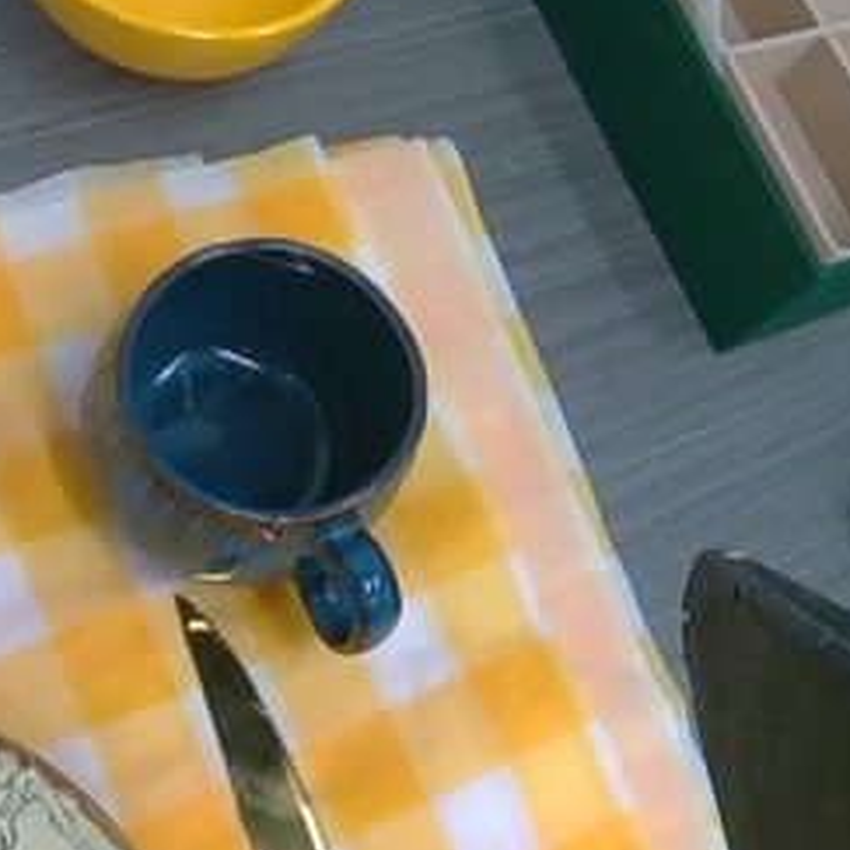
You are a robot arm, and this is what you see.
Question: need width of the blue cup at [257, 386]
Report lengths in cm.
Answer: 7.5

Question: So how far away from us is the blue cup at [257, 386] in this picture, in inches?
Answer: 15.4

